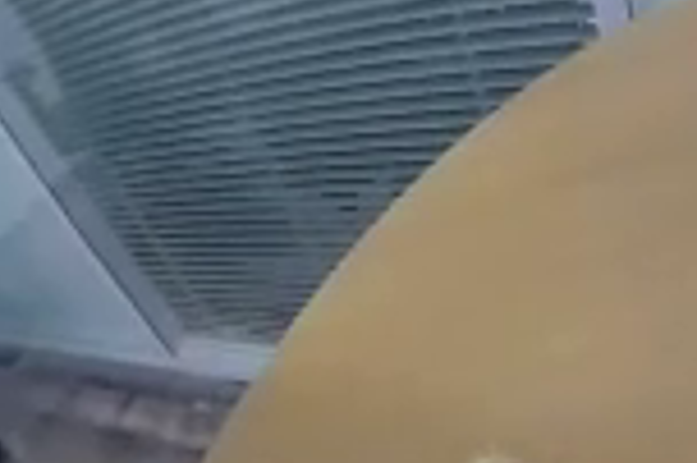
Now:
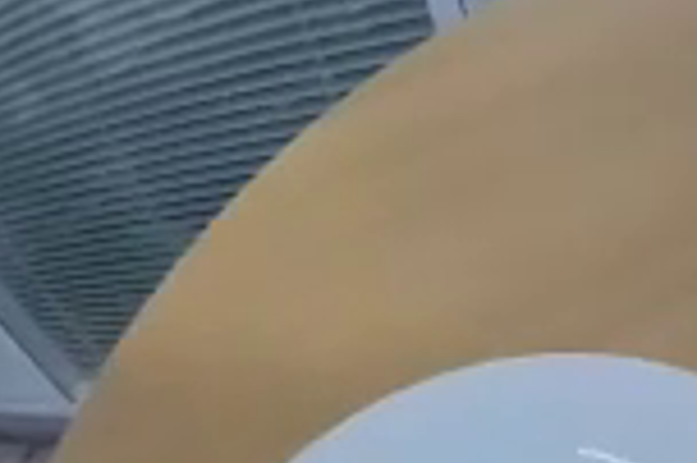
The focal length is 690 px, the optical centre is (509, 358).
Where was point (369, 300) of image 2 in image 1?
[587, 355]
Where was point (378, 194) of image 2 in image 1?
[583, 216]
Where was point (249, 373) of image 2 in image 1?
[438, 432]
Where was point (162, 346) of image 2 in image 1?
[323, 375]
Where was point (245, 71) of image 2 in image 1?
[384, 41]
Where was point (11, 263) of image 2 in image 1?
[124, 215]
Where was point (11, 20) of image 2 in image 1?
out of view
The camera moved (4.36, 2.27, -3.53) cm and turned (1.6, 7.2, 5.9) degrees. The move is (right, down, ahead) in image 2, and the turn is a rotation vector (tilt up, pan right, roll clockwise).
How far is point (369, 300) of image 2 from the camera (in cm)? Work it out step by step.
In image 1: (587, 355)
Lens distortion: small
Corrected for the turn = (587, 355) rotated by (-1.6, -7.2, -5.9) degrees = (500, 371)
Parallax in x = 500 - 369 = 131 px
Pixels from centre = 500 - 509 = -9 px
Depth = (focal length × move right - pixels from centre × move ahead) / parallax = (690 × 4.36 - (-9) × (-3.53)) / 131 = (3008.4 - 31.77) / 131 = 2976.63 / 131 = 22.7 cm
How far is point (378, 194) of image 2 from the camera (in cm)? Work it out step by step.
In image 1: (583, 216)
Lens distortion: small
Corrected for the turn = (583, 216) rotated by (-1.6, -7.2, -5.9) degrees = (482, 234)
Parallax in x = 482 - 378 = 104 px
Pixels from centre = 482 - 509 = -27 px
Depth = (focal length × move right - pixels from centre × move ahead) / parallax = (690 × 4.36 - (-27) × (-3.53)) / 104 = (3008.4 - 95.31) / 104 = 2913.09 / 104 = 28.0 cm
